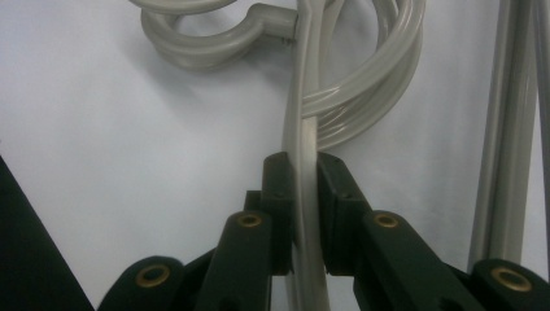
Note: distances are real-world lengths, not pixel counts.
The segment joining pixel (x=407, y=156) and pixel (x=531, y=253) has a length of 0.064m.
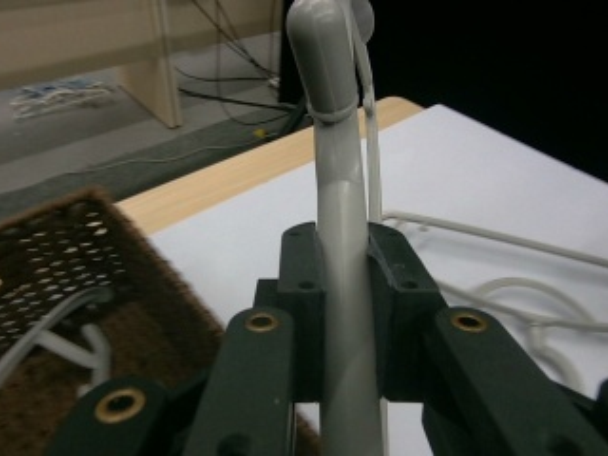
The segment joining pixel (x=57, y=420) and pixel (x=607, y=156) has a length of 1.113m.
